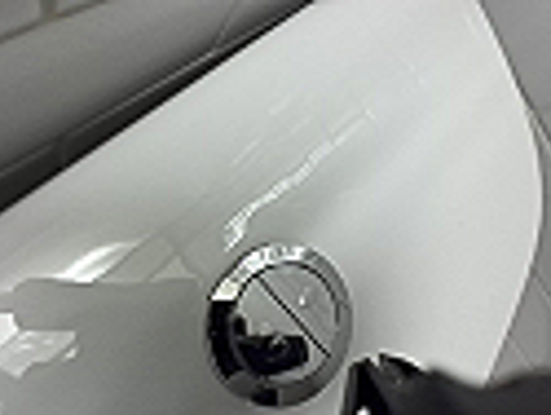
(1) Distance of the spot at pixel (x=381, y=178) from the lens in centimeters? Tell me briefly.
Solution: Close to 18.8 cm.
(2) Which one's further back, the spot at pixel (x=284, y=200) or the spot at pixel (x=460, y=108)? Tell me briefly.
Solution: Farther: the spot at pixel (x=460, y=108)
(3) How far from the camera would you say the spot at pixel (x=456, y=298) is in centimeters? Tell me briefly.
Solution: 19.5 cm.
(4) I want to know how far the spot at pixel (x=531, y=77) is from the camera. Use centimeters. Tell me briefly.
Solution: It's about 29.4 cm away.
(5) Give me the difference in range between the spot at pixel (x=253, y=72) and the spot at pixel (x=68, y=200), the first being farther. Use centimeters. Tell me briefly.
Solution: 3.6 cm farther.
